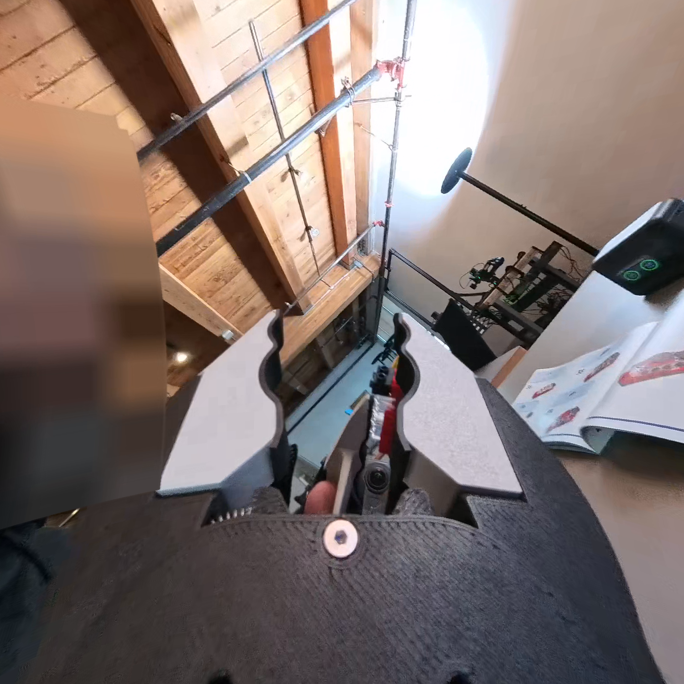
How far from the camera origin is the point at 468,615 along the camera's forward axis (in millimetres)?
43

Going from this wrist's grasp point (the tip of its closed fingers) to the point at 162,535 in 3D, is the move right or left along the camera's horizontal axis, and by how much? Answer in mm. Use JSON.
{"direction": "left", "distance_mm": 32}

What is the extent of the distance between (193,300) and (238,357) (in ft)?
10.98

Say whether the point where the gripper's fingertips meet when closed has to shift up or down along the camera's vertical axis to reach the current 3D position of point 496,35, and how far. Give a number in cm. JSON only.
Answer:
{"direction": "up", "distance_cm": 215.4}

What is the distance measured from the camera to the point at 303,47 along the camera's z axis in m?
2.47

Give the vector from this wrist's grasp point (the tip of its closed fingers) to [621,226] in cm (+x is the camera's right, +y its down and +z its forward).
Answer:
(225.0, -91.7, 215.9)

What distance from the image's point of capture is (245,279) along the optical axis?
12.708 ft

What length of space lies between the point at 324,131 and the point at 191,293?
2.25 metres

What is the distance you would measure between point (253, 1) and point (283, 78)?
1.710ft

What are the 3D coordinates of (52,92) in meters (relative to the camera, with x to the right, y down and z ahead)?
(-1.629, -1.401, 1.613)

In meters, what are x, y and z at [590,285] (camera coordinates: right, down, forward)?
(0.436, -0.098, 0.503)

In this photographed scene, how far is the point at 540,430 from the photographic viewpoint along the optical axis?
26.9 cm

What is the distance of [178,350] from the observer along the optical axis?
12.382 ft

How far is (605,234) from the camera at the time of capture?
2429 mm

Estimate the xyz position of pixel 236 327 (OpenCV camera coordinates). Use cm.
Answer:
(-161.2, -21.5, 437.9)

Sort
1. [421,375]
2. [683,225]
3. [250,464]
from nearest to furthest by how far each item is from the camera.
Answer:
[250,464] → [421,375] → [683,225]

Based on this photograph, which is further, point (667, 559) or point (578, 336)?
point (578, 336)

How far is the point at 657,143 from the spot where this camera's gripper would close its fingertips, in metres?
2.94

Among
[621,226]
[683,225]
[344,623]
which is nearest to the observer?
[344,623]

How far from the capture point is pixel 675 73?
161.7 centimetres

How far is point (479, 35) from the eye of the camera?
82.28 inches

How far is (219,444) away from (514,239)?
3.72 m

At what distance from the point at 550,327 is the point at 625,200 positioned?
8.671ft

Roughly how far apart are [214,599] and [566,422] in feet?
0.91

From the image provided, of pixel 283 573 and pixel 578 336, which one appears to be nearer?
pixel 283 573

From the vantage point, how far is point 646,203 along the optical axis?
210.2 cm

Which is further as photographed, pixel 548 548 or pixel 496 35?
pixel 496 35
